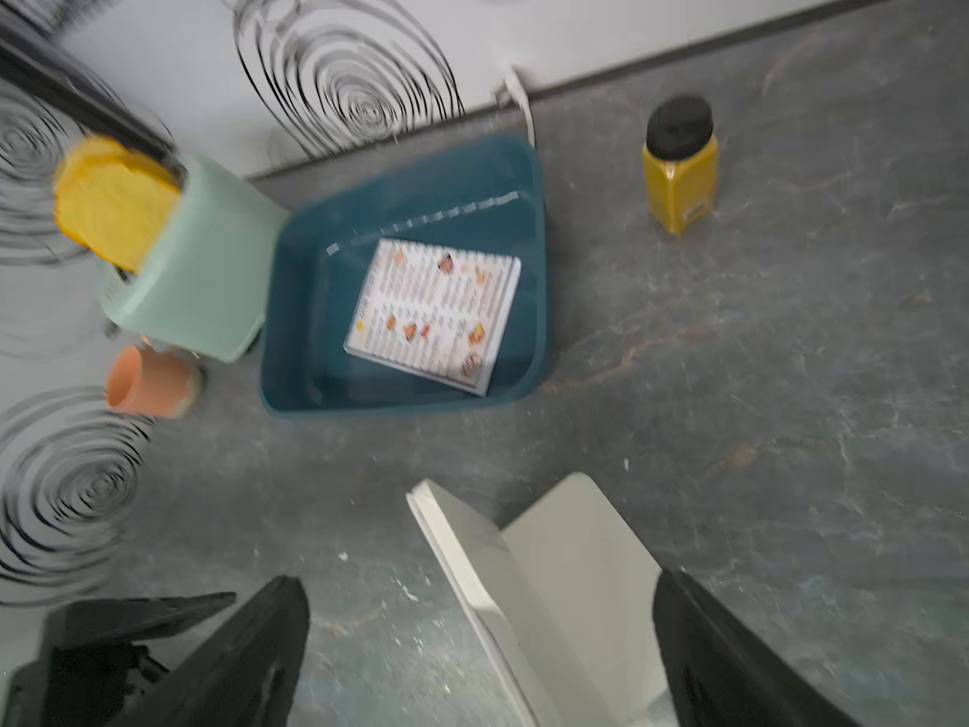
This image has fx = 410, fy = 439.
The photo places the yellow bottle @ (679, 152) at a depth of 29.1 cm.
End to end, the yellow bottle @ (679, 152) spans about 10.1 cm.
